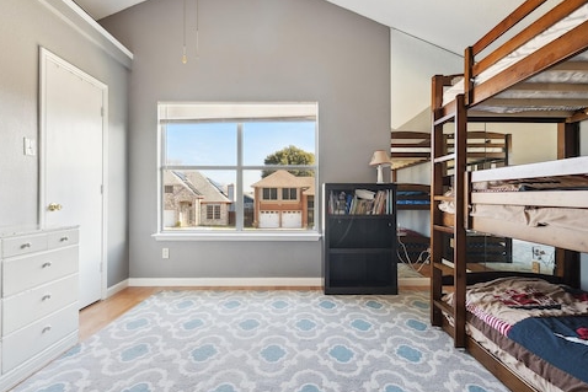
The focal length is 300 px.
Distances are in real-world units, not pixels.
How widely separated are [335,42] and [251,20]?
936 millimetres

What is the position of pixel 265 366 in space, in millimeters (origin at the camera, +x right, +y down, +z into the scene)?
(-165, 983, 1682)

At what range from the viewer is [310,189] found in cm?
339

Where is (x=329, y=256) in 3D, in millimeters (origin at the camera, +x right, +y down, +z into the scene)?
(358, 621, 3028)

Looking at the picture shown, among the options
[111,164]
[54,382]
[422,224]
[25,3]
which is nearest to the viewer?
[54,382]

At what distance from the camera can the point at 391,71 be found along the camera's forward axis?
331 centimetres

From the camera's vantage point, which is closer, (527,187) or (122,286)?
(527,187)

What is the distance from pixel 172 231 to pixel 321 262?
5.58 feet

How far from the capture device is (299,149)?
3.40 m

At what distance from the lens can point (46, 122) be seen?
228 cm

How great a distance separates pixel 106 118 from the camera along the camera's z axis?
2973 millimetres

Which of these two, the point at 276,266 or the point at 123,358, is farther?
the point at 276,266

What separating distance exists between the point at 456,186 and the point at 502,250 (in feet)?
5.35

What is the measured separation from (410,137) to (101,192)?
127 inches

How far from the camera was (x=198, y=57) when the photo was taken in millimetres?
3326

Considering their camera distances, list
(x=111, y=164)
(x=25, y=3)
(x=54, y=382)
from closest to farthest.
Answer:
(x=54, y=382)
(x=25, y=3)
(x=111, y=164)

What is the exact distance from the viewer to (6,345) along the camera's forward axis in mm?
1502

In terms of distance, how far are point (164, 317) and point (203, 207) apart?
4.44 feet

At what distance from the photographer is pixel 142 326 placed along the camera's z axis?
2.24m

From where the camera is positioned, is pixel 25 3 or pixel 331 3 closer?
pixel 25 3

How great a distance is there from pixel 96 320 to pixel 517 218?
2974mm

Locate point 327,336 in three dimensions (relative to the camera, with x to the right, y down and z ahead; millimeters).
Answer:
(239, 990, 2065)

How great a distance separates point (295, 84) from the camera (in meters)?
3.33
